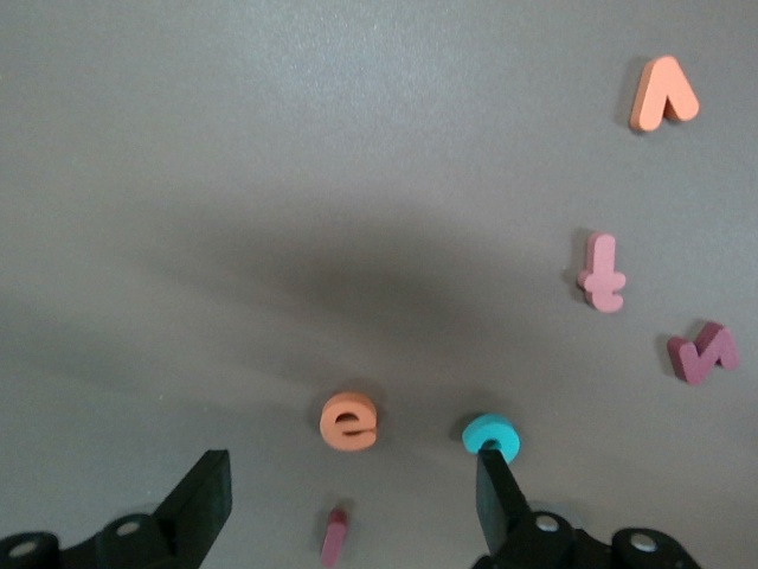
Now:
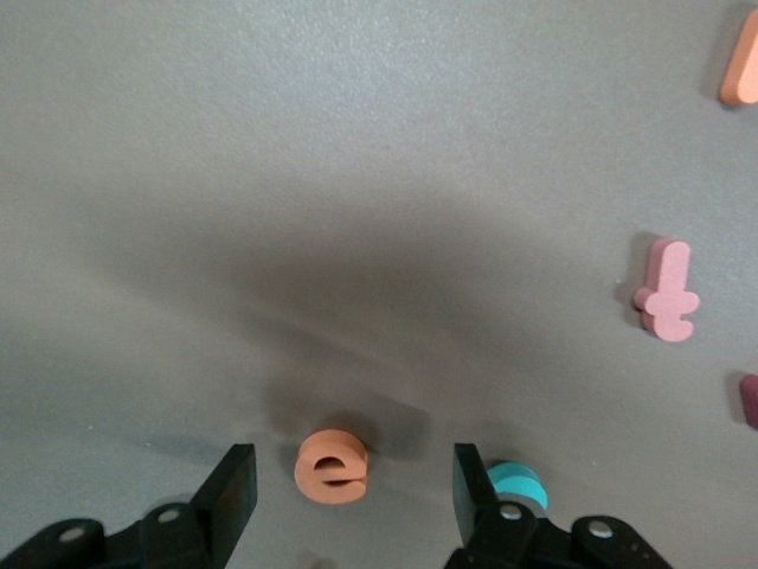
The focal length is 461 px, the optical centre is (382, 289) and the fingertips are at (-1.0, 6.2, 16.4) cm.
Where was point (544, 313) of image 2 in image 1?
[508, 295]
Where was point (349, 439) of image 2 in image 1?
[362, 398]
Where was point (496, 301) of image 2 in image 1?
[472, 288]
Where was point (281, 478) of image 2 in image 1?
[308, 431]
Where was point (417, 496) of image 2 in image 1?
[417, 443]
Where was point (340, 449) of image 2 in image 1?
[355, 406]
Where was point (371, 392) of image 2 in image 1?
[377, 362]
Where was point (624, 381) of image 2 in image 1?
[575, 345]
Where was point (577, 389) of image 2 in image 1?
[538, 354]
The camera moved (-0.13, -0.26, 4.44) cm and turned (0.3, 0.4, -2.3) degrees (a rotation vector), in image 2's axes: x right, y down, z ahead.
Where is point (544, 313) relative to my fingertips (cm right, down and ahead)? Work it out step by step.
Same point in image 1: (508, 295)
Lens distortion: small
With the camera's turn undone = (508, 295) rotated by (-0.3, -0.4, 2.3) degrees = (504, 302)
Parallax in x = 504 - 544 = -40 px
Pixels from centre = 504 - 382 = 122 px
Depth = (focal length × move right - pixels from centre × move ahead) / parallax = (461 × (-0.13) - 122 × 4.44) / (-40) = (-59.93 - 541.68) / (-40) = -601.61 / (-40) = 15.0 cm
Right of the camera = (x - centre x) × depth / focal length = (544 - 382) × 15.0 / 461 = 5.3 cm
Down from the camera = (y - centre y) × depth / focal length = (313 - 289) × 15.0 / 461 = 0.8 cm
Offset = (right, down, depth) - fingertips = (5.3, 0.8, 15.0) - (-1.0, 6.2, 16.4) = (6.3, -5.4, -1.4) cm
Would the fingertips close on that exact spot? no
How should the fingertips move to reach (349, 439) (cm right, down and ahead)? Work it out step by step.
Same point in image 1: (362, 398)
Lens distortion: small
With the camera's turn undone = (362, 398) rotated by (-0.3, -0.4, 2.3) degrees = (354, 400)
Parallax in y = 400 - 439 = -39 px
Pixels from centre = 400 - 289 = 111 px
Depth = (focal length × move down - pixels from centre × move ahead) / parallax = (461 × (-0.26) - 111 × 4.44) / (-39) = (-119.86 - 492.84) / (-39) = -612.7 / (-39) = 15.7 cm
Right of the camera = (x - centre x) × depth / focal length = (349 - 382) × 15.7 / 461 = -1.1 cm
Down from the camera = (y - centre y) × depth / focal length = (439 - 289) × 15.7 / 461 = 5.1 cm
Offset = (right, down, depth) - fingertips = (-1.1, 5.1, 15.7) - (-1.0, 6.2, 16.4) = (-0.1, -1.1, -0.7) cm
Would the fingertips close on that exact spot? maybe
